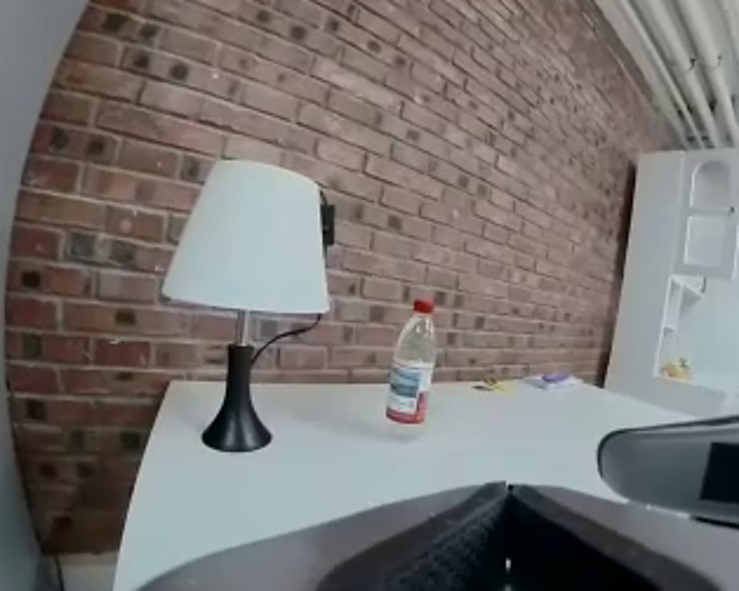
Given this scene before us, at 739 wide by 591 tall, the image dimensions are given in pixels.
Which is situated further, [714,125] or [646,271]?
[714,125]

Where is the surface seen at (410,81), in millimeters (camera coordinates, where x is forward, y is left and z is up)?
(883, -78, 574)

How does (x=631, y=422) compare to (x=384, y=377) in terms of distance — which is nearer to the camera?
(x=631, y=422)

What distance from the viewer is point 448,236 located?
100.6 cm

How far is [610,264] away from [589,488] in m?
1.499

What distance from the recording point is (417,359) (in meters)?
0.542

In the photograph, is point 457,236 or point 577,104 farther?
point 577,104

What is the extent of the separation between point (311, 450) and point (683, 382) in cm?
161.8

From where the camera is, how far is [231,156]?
2.399ft

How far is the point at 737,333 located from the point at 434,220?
2.533 metres

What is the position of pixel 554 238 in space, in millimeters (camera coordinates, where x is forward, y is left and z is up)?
(1248, -709, 234)

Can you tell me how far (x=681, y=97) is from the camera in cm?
150.2

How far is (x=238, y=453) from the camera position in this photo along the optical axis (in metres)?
0.475

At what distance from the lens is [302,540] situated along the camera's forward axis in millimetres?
72

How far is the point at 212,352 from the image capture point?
2.486 feet

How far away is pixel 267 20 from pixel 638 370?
191.7cm

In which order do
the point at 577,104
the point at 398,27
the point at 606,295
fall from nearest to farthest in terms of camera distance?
1. the point at 398,27
2. the point at 577,104
3. the point at 606,295

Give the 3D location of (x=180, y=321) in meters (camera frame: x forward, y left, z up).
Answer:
(0.723, 0.380, -0.048)

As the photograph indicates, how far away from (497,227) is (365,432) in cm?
80.4

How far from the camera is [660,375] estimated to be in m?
1.262

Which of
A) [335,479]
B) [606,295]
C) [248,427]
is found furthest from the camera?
[606,295]

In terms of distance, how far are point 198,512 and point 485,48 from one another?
1.303 m

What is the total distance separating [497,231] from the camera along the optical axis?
109.9cm
